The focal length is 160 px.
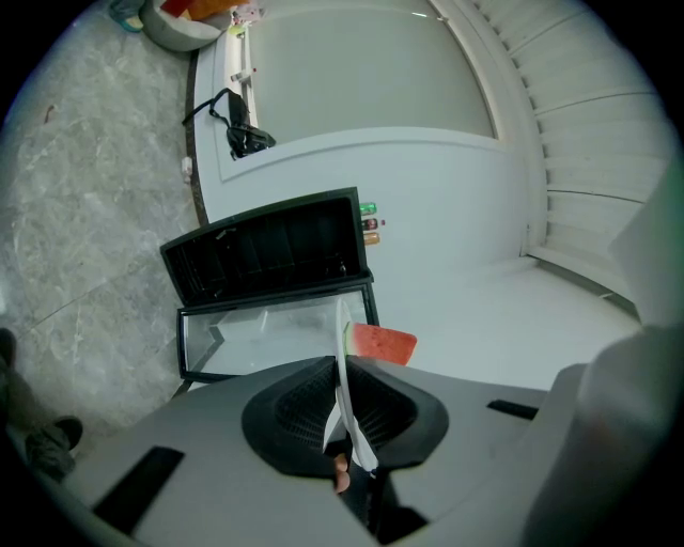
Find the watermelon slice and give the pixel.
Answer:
[382, 343]

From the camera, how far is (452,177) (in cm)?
83.4

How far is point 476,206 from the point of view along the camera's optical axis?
0.885m

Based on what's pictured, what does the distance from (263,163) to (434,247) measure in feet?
3.922

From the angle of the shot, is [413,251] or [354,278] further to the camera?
[413,251]

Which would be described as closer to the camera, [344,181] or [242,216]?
[242,216]

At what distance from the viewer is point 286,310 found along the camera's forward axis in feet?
3.205

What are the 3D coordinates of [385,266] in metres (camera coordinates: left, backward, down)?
(-0.267, -0.979, -0.050)

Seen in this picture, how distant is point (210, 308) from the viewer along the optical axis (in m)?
0.657

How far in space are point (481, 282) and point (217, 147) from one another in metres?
2.011

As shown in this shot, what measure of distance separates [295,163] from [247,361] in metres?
1.168

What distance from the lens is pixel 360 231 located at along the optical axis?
62.1 centimetres

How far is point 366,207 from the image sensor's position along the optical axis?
0.773 meters

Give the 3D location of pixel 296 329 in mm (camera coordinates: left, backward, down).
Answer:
(280, -946, 339)

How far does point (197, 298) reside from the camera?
0.733m

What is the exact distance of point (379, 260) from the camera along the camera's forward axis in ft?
3.159

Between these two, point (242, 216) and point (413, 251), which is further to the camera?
point (413, 251)

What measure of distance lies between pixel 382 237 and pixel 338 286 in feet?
1.538

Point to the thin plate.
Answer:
(345, 384)
